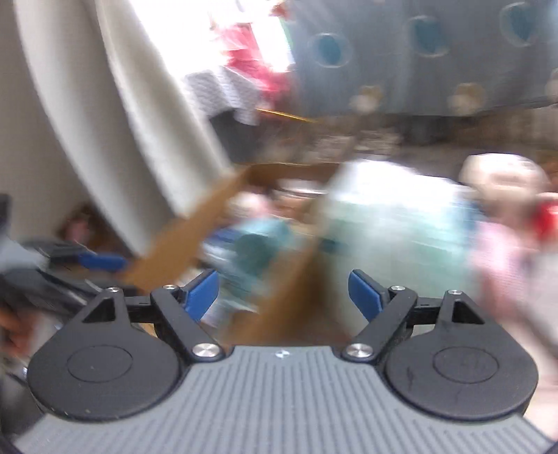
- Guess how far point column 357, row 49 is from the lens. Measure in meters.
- The camera is 1.234 m from point column 357, row 49.
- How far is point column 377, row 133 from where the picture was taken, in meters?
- Looks like 1.547 m.
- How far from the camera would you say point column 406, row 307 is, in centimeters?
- Depth: 7.7 cm.
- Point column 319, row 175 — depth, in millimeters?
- 462 mm.
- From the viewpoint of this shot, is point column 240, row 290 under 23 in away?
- Yes
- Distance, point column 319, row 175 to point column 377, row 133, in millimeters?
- Best guess: 1303 mm.
